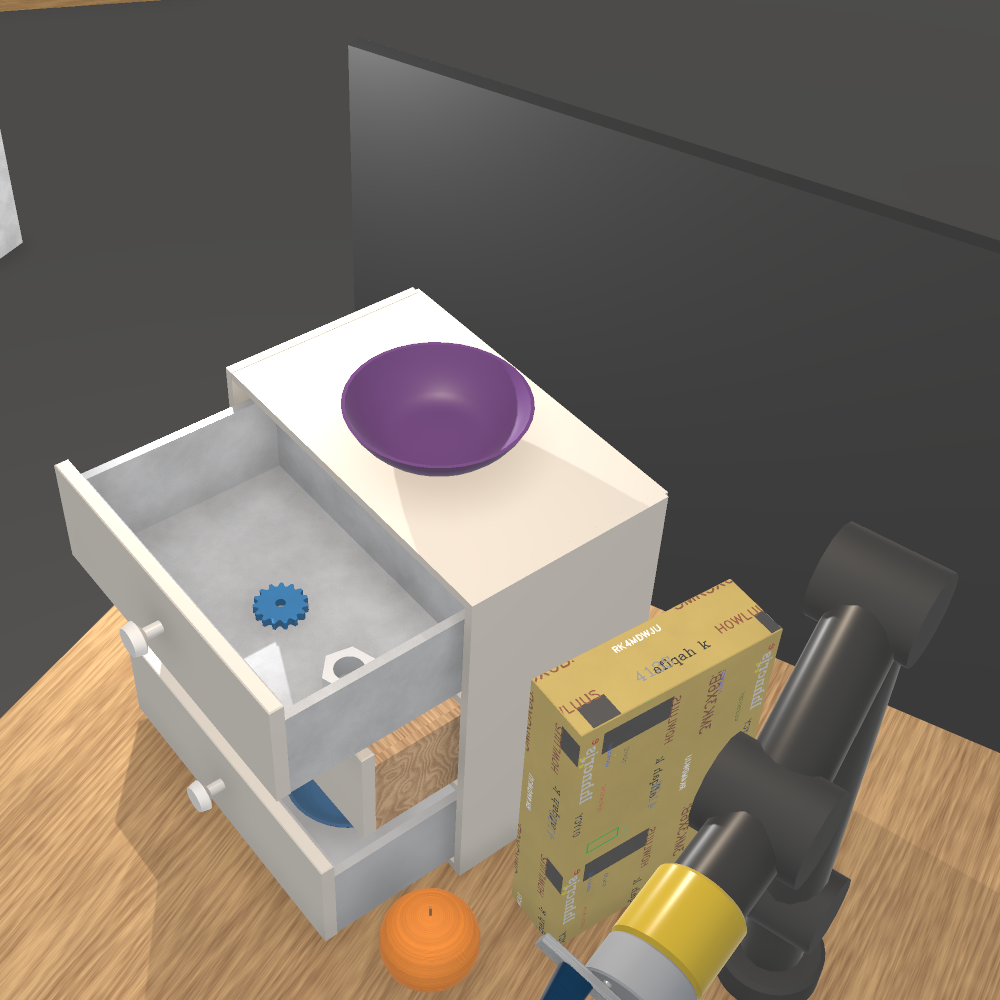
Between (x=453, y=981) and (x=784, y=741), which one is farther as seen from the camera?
(x=453, y=981)

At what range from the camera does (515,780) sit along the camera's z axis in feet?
4.370

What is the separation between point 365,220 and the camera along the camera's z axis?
1.739 metres

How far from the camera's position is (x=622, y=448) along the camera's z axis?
175.6 cm

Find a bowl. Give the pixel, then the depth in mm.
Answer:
[437, 408], 1276 mm

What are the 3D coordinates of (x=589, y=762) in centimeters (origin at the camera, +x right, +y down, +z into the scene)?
(6.5, 19.2, 115.1)

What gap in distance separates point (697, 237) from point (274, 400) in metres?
0.485

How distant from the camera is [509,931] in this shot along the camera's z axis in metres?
1.332

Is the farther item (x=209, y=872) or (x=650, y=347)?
(x=650, y=347)

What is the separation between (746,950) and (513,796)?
230mm

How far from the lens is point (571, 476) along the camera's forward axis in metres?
1.232

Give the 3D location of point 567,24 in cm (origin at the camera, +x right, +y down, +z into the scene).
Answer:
(17.5, -123.6, 409.6)

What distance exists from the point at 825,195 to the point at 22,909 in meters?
0.944

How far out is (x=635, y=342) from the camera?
1.653m

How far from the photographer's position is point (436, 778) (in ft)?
4.172

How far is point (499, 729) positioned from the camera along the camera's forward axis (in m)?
1.261

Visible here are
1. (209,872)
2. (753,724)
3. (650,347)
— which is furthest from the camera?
(650,347)

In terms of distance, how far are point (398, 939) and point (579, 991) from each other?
402 mm
